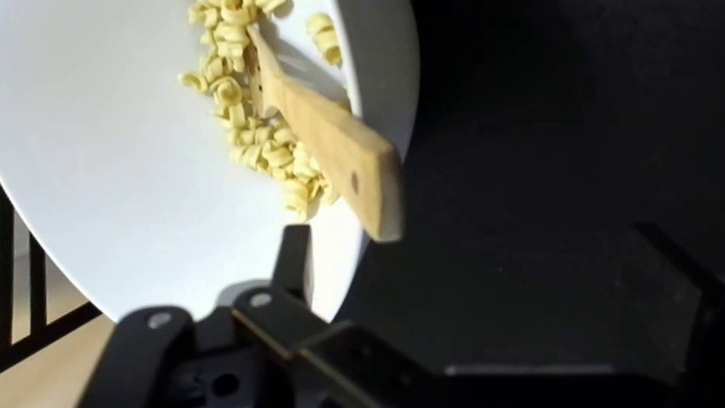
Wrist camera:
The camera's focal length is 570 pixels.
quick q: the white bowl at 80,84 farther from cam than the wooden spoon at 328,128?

Yes.

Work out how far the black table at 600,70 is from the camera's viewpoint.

About 29.3 centimeters.

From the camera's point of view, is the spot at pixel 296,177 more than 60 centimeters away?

No.

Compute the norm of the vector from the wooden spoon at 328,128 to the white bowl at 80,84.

About 26.0 centimeters.

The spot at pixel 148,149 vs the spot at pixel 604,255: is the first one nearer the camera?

No.

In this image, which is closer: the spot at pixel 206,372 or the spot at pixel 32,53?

The spot at pixel 206,372.

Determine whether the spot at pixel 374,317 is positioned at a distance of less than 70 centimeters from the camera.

Yes.

